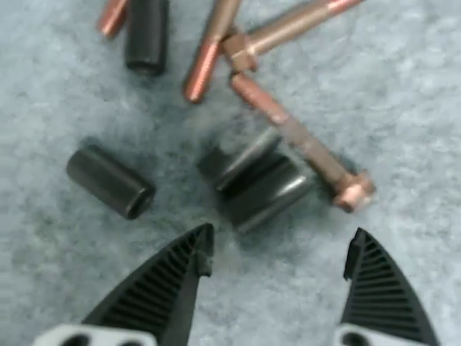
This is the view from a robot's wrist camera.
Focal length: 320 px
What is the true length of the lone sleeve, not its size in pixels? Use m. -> About 0.037 meters.
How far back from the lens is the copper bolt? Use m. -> About 0.138 meters.
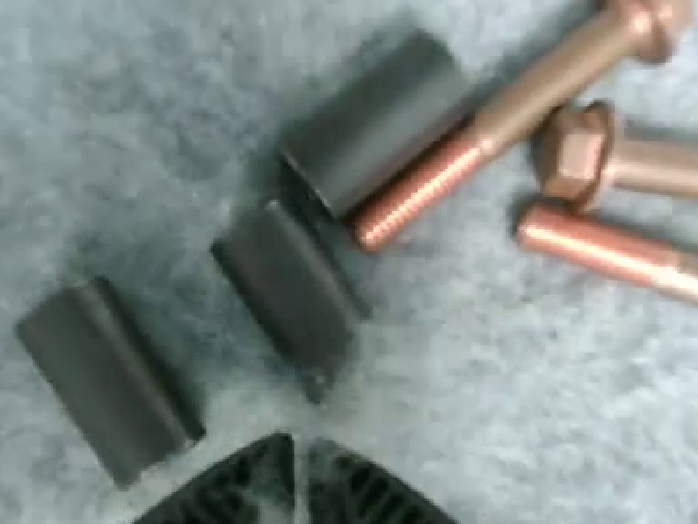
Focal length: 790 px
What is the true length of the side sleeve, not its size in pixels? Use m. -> About 0.034 meters.
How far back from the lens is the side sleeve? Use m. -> About 0.135 meters.
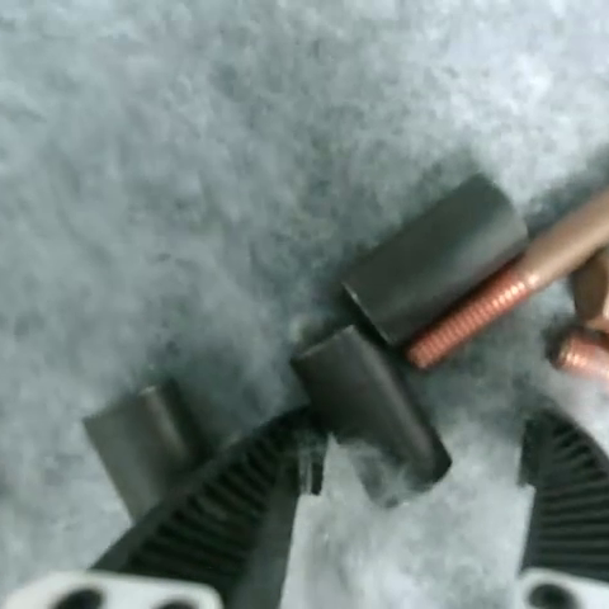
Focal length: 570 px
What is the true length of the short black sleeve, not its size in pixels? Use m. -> About 0.037 meters.
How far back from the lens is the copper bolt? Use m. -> About 0.120 meters.
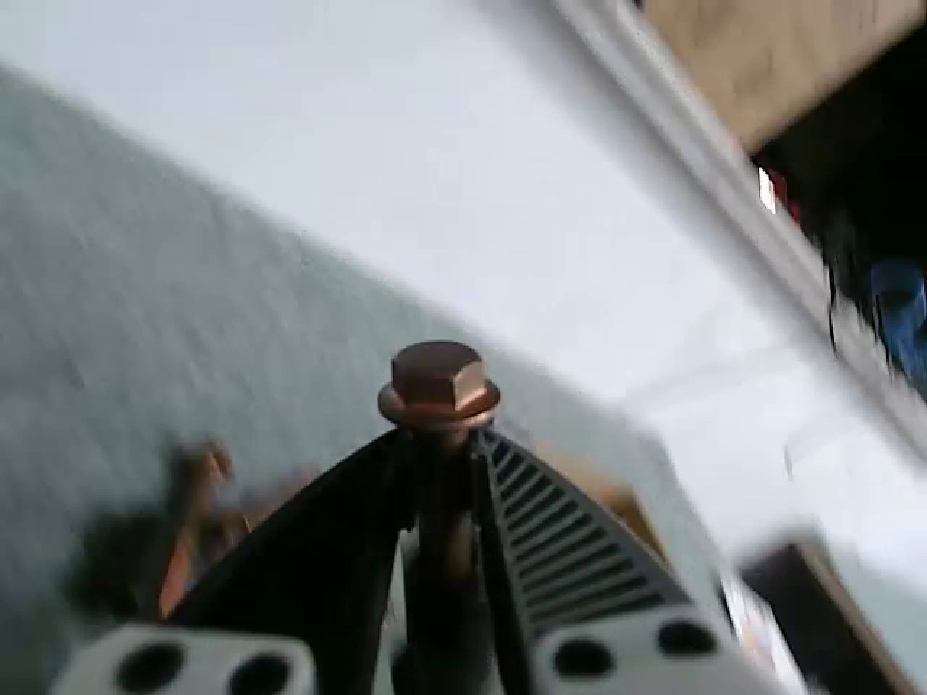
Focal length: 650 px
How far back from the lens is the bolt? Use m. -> About 0.118 meters.
